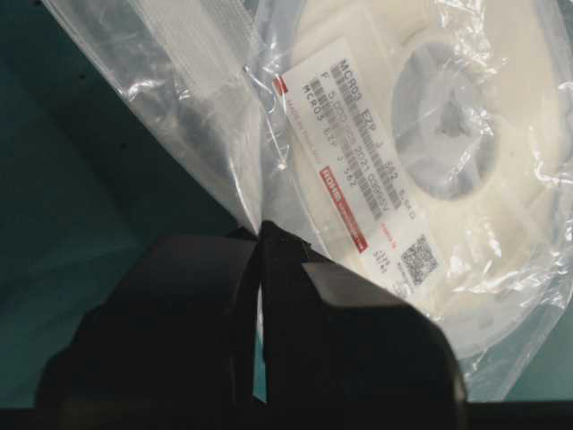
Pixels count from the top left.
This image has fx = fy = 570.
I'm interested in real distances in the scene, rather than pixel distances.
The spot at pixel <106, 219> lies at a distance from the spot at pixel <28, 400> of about 4.8 centimetres.
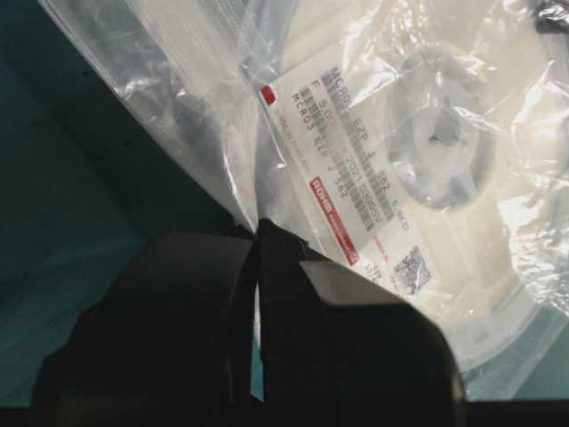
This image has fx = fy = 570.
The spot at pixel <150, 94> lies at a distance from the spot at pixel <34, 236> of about 5.0 centimetres.
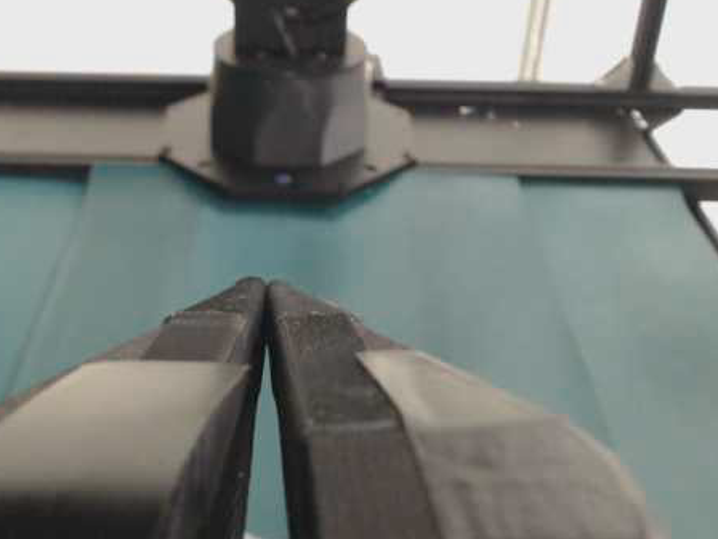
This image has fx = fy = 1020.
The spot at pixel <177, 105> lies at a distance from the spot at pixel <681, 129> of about 43.1 centimetres.
